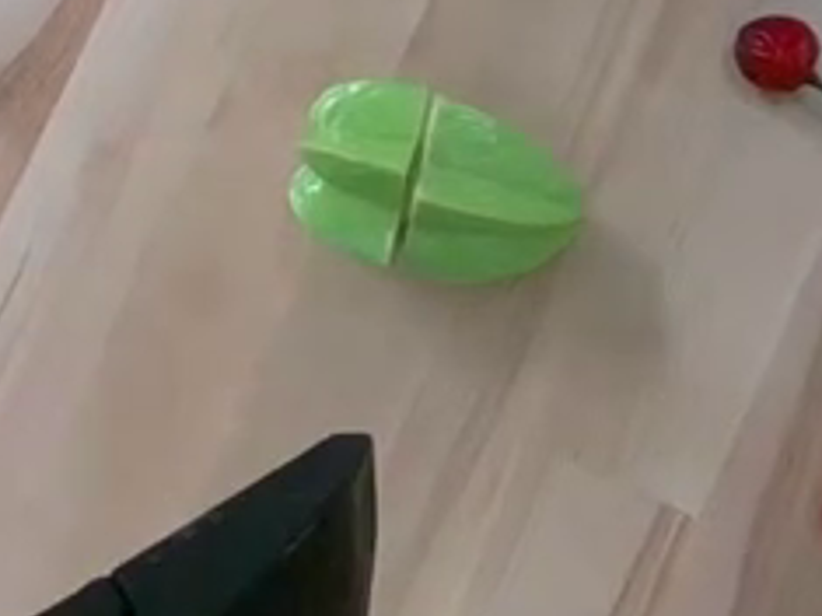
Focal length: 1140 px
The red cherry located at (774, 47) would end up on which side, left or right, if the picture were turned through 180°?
left
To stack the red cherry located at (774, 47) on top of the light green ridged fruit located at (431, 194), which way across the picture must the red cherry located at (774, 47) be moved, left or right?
left
